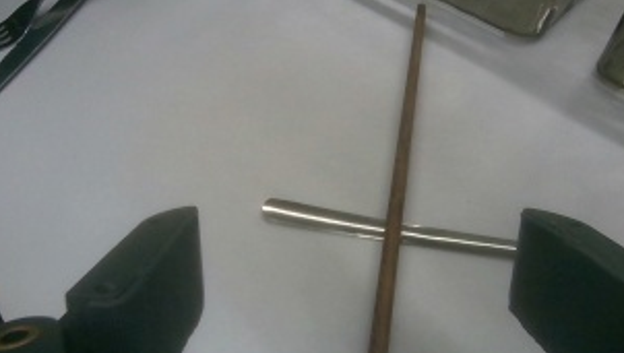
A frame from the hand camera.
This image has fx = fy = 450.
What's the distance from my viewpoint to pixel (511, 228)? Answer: 0.163 meters
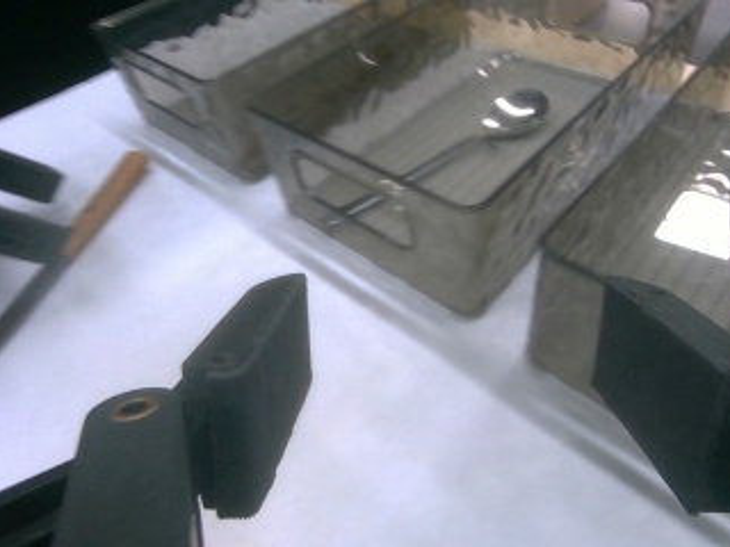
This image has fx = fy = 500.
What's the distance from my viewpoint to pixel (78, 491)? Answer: 0.054 meters
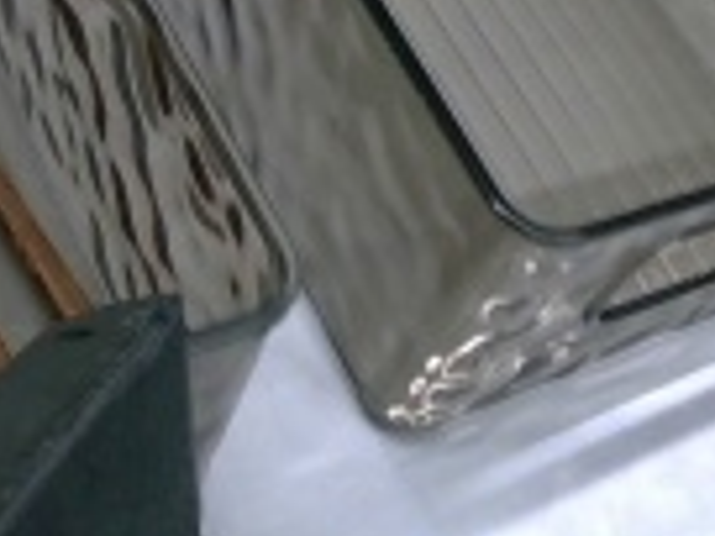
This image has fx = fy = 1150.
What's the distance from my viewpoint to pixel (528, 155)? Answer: 0.289 meters
